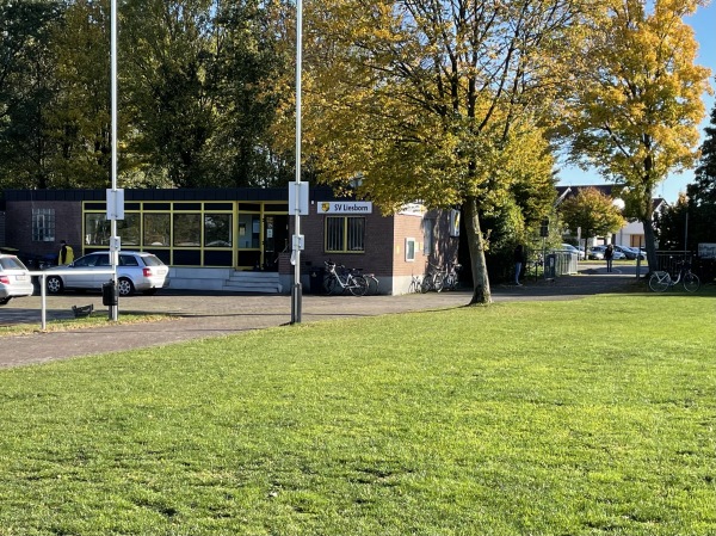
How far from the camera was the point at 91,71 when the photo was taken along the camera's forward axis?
36656 mm

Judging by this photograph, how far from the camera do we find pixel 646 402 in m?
7.00

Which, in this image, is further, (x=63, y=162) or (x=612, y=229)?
(x=612, y=229)

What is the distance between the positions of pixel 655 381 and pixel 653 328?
5.63 meters

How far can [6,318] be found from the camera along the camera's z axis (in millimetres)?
16328

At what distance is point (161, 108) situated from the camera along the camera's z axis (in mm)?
35188

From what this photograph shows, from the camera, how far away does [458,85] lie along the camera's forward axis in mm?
17719

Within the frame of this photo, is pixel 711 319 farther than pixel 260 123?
No

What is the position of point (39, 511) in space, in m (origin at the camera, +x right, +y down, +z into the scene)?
(-1.95, 1.49, 4.37)

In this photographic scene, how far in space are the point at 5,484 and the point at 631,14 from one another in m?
29.0

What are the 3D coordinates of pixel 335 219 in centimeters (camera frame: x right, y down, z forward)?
(-79, -176, 2569)

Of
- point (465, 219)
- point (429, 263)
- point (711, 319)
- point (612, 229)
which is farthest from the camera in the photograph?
point (612, 229)

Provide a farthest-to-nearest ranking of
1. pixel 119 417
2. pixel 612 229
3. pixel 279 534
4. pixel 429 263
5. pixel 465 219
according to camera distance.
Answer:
pixel 612 229, pixel 429 263, pixel 465 219, pixel 119 417, pixel 279 534

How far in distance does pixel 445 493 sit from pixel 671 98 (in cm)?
2671

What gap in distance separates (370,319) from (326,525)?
480 inches

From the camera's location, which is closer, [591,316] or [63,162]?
[591,316]

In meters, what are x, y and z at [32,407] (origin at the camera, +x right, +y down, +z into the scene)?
(-3.28, 1.41, 7.19)

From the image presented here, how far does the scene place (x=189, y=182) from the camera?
119 ft

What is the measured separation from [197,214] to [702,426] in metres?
24.0

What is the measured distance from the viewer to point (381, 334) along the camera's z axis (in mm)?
12945

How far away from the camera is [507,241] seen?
30625 mm

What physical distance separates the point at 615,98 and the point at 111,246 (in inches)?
770

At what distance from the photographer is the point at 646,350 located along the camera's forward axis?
1042 cm
